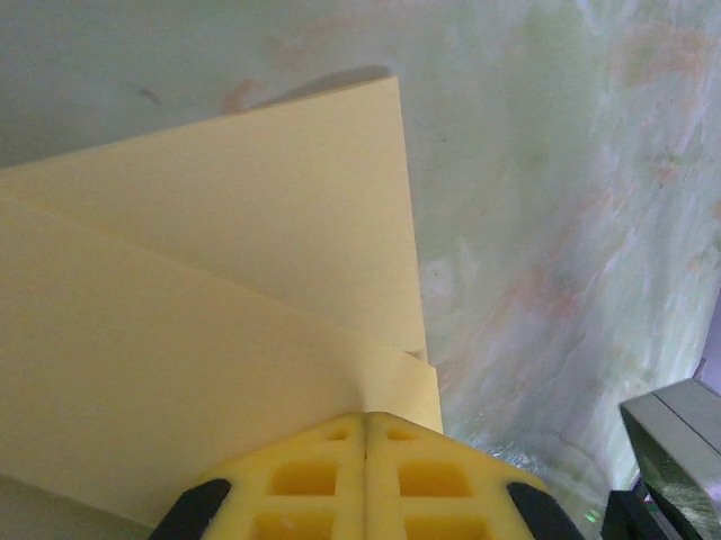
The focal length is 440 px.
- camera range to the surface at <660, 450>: 11.6 centimeters
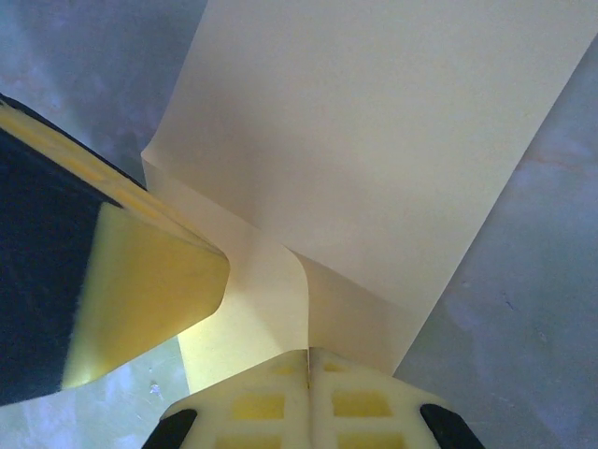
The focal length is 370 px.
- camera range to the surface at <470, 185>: 8.1 centimeters
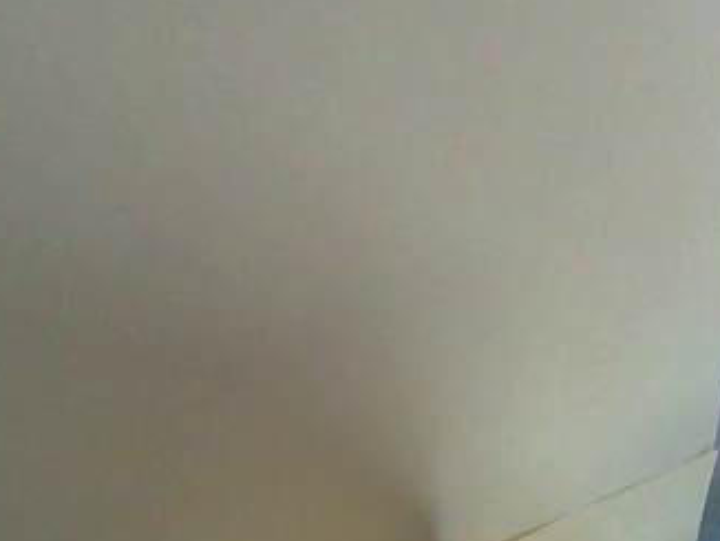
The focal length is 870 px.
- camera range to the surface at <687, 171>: 10.6 centimeters
